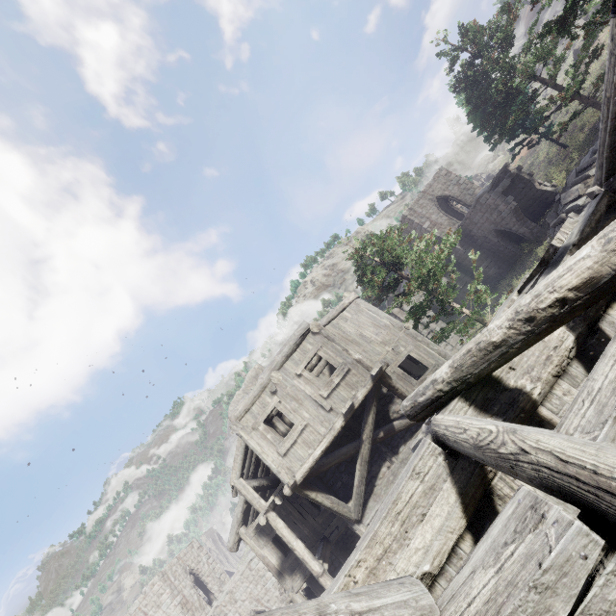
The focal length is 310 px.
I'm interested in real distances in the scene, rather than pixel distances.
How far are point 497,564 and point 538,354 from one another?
3.30 m

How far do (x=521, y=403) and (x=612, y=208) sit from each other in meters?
3.39

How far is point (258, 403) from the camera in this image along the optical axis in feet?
35.7

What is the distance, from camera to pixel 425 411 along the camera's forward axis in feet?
15.4

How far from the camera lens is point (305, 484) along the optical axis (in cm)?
1024

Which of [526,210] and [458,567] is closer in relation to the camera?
[458,567]

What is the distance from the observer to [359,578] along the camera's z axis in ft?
12.3

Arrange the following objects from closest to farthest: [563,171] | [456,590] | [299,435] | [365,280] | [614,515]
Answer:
[614,515], [456,590], [299,435], [365,280], [563,171]

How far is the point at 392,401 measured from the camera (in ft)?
39.6

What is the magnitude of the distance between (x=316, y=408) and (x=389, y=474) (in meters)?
3.96

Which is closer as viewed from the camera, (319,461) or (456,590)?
(456,590)

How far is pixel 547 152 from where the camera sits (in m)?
27.7

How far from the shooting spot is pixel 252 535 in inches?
550

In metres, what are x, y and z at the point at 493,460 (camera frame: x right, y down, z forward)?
(1.57, 1.30, 2.62)

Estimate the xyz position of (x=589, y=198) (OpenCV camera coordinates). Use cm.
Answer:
(1435, -557, 1570)

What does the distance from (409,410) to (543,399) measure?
1.76 meters

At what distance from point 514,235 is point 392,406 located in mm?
21796

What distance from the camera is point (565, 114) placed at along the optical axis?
3088 centimetres

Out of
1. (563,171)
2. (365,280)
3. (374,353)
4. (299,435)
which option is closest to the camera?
(299,435)

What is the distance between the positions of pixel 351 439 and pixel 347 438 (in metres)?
0.15

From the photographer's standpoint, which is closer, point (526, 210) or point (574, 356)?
point (574, 356)

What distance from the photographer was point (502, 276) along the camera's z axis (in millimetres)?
25000

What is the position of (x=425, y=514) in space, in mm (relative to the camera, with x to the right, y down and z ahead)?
(1467, 2569, 3832)
